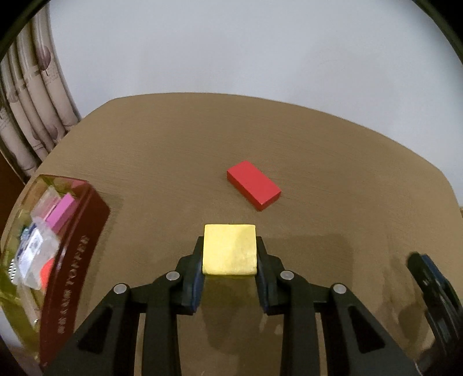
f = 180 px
[request] Does the yellow block at [229, 249] fail to be farther from the camera than the red block at [254, 189]? Answer in JSON.
[reply] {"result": "yes"}
[request] If a ripple spread out evenly in all directions from the camera, which object would it pass second, the yellow block at [229, 249] or the red block at [254, 189]? Answer in JSON.
[reply] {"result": "the red block"}
